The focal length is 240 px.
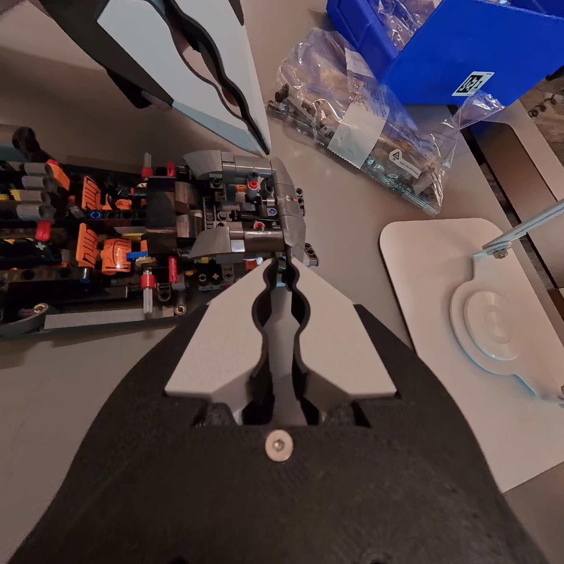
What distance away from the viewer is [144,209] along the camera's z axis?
0.146 m

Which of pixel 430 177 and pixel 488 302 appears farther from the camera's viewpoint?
pixel 430 177

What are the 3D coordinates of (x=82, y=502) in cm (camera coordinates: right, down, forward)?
(-3.8, 4.1, 4.5)

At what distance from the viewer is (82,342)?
0.145m

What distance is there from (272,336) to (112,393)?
118 mm

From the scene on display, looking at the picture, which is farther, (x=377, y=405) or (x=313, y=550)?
(x=377, y=405)

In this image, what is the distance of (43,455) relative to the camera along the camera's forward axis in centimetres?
12.5

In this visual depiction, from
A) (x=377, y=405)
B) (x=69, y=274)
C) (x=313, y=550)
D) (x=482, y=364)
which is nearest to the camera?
(x=313, y=550)

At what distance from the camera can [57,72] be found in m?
0.204

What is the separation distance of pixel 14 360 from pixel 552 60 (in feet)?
2.051

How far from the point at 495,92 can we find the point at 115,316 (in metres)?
0.535

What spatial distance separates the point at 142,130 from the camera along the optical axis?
8.09 inches

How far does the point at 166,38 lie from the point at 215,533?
196mm

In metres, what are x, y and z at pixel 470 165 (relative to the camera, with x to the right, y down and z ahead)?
(0.242, -0.149, 0.304)

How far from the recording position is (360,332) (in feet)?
0.270

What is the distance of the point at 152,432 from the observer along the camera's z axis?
0.055 metres

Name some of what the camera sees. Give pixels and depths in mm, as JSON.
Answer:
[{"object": "brick-built model", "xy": [183, 231], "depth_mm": 138}, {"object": "table", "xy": [342, 231], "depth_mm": 221}]

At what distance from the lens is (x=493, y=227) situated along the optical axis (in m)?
0.268
